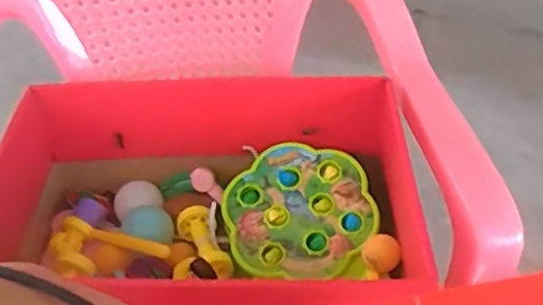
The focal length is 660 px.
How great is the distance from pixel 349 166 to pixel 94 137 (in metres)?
0.283

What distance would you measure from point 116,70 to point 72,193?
0.155 meters

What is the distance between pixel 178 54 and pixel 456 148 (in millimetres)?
345

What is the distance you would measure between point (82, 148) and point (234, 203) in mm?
186

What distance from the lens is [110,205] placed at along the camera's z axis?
0.807m

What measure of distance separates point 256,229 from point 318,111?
0.505 ft

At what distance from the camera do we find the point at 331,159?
28.48 inches

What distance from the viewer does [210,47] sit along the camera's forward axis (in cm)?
79.2

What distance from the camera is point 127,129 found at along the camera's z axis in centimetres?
73.9

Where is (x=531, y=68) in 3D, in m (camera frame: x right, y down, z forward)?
(0.655, -0.210, 1.657)

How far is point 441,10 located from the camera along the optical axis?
5.758 feet

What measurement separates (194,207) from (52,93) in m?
0.192

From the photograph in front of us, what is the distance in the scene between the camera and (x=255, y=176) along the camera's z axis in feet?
2.356

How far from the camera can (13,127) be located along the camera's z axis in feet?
2.361

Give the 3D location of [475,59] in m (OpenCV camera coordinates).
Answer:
(0.522, -0.237, 1.688)

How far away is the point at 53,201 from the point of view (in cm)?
78.9

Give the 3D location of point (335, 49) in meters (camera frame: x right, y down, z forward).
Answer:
(0.164, -0.257, 1.691)

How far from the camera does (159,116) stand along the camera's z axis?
736 mm
